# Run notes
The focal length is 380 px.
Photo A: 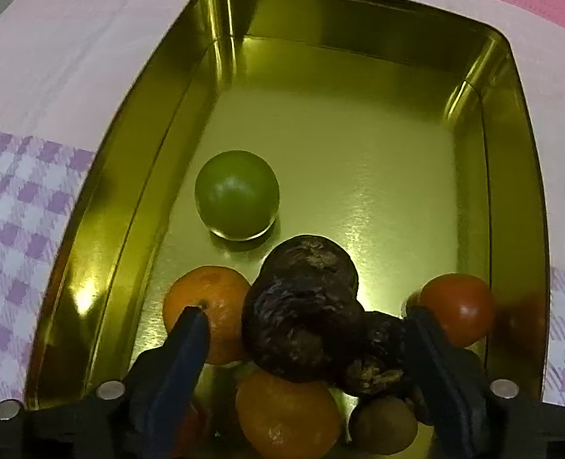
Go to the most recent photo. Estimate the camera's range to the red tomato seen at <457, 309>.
0.133 meters
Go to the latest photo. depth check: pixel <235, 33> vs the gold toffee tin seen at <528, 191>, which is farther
pixel <235, 33>
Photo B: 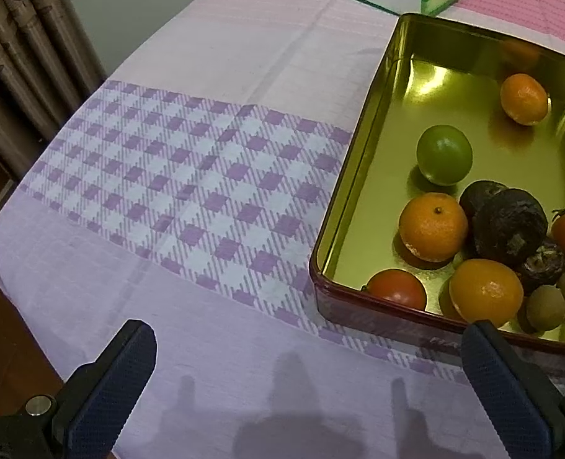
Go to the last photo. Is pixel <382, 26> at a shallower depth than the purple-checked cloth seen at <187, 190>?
no
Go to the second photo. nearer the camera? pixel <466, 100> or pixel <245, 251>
pixel <245, 251>
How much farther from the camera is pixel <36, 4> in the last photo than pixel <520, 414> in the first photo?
0.663 meters
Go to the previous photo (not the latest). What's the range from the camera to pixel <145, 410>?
0.068 meters
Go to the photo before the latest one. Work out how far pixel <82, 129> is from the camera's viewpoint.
0.197 meters
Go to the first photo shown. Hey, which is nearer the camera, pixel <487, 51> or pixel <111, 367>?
pixel <111, 367>
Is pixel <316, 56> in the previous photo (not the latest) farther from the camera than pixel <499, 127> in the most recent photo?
no
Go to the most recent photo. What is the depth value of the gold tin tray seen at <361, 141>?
0.206 meters
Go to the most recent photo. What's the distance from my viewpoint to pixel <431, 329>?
0.153 meters
